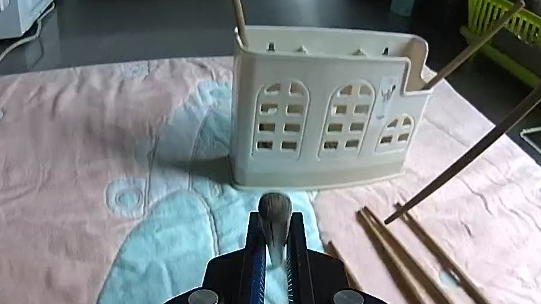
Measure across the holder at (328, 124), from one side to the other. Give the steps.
Physical size ~ 15.7 cm
Edges: (329, 187), (334, 29)
Size in the image = sqrt((334 - 329)**2 + (187 - 29)**2) = 158 px
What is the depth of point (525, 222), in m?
0.363
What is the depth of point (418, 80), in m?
0.384
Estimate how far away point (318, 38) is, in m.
0.357
